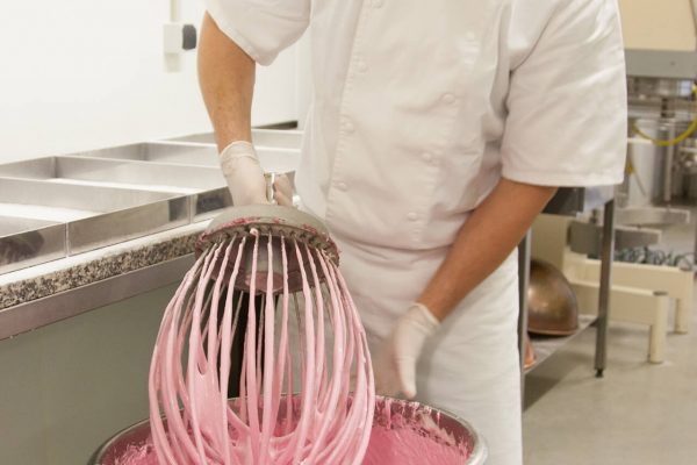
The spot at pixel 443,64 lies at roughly 350 centimeters from the camera.
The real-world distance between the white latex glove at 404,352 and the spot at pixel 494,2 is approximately 81 centimeters.
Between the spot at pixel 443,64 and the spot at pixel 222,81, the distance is 55 centimeters.
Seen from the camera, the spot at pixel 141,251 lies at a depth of 360 centimeters.
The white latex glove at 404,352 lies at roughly 344 centimeters from the camera.
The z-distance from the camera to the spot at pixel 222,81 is 368 centimeters.
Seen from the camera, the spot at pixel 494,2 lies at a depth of 347 centimeters.
